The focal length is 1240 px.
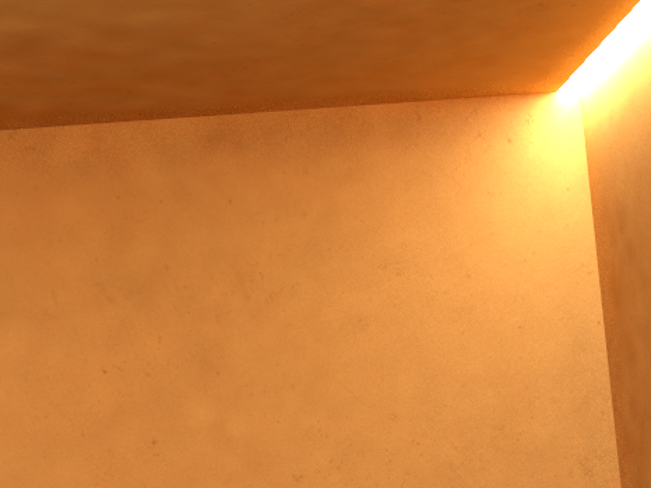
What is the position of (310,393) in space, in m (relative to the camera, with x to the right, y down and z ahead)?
(-0.08, 0.77, 6.37)

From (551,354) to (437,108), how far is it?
1.43 m

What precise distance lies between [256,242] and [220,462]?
3.76 ft

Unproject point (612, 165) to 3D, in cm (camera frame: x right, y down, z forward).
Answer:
(144, -39, 618)

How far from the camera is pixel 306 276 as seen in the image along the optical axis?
254 inches

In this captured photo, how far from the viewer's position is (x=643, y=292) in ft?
19.1

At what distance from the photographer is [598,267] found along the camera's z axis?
6546 mm

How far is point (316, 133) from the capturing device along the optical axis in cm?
657

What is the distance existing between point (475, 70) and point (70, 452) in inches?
109

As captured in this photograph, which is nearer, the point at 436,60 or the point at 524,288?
the point at 436,60

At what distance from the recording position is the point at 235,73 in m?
5.81

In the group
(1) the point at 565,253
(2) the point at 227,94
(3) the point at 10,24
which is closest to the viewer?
(3) the point at 10,24

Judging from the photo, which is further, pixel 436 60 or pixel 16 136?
pixel 16 136

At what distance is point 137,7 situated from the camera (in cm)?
482

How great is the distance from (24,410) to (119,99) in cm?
163

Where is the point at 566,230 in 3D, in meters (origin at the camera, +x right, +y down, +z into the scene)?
(1.28, -0.07, 6.57)

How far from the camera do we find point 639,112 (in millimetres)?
5727

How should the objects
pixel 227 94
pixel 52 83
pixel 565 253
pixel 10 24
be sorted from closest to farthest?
pixel 10 24 < pixel 52 83 < pixel 227 94 < pixel 565 253

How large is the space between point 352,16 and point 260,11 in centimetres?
39

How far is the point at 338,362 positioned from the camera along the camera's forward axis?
252 inches

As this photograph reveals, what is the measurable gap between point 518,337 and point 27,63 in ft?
9.22

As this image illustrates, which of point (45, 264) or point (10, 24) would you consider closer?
point (10, 24)

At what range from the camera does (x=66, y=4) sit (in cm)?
473
